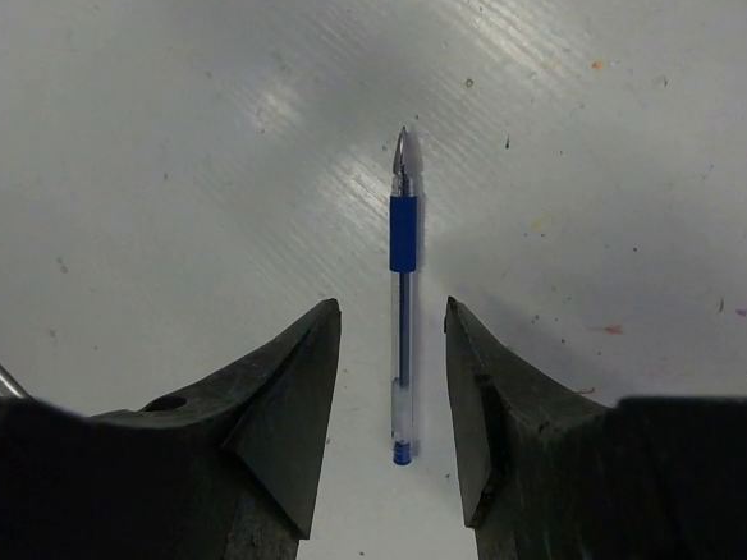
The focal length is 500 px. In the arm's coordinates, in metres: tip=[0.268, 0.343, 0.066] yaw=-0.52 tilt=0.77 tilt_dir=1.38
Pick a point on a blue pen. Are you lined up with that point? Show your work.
Blue pen: at (404, 196)
Going straight down, the gripper lands at: (436, 276)
Error right in the picture: about -0.011 m
Error up in the picture: about 0.032 m
Picture right, in the arm's axes = (cos(yaw), sin(yaw)) = (cos(-0.52), sin(-0.52)) = (0.868, -0.497)
Picture up, in the arm's axes = (-sin(yaw), cos(yaw)) = (0.497, 0.868)
Move = error right * picture right + error up * picture up = -0.011 * (0.868, -0.497) + 0.032 * (0.497, 0.868) = (0.006, 0.033) m
New position = tip + move = (0.268, 0.343) + (0.006, 0.033) = (0.274, 0.376) m
Length of the move = sqrt(0.006^2 + 0.033^2) = 0.034 m
Lined up (within 0.02 m)? 0.034 >= 0.02, so no
